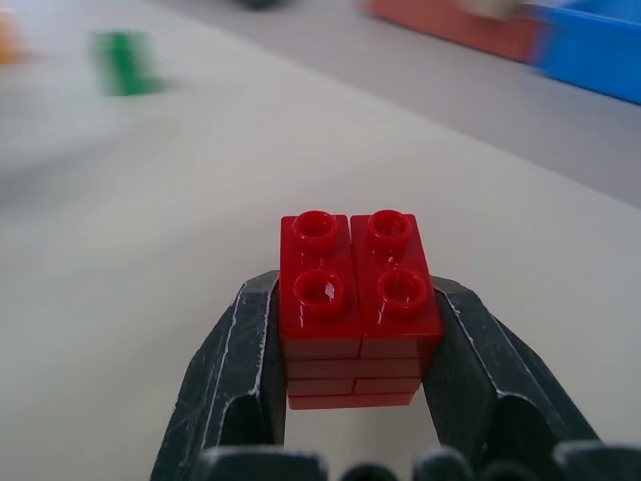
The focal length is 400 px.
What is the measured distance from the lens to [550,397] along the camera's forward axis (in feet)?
0.193

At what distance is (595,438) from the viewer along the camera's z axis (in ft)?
0.182

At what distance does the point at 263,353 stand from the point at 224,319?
12 mm

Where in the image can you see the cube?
(359, 307)

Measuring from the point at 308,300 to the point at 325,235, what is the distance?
0.53 inches

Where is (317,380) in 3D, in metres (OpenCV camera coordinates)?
(0.000, 0.030, 0.083)

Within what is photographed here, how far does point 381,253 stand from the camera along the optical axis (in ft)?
0.269

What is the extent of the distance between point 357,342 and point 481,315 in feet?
0.074

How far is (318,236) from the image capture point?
0.262ft

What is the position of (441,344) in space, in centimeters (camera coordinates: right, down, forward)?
(2.3, 1.9, 7.3)

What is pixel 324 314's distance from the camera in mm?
72

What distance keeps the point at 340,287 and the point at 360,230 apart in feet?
0.058

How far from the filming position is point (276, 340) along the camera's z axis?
0.232 feet

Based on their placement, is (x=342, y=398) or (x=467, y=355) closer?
(x=467, y=355)

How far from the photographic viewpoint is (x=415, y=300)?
0.072m

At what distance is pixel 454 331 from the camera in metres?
0.069

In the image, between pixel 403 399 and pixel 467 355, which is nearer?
pixel 467 355
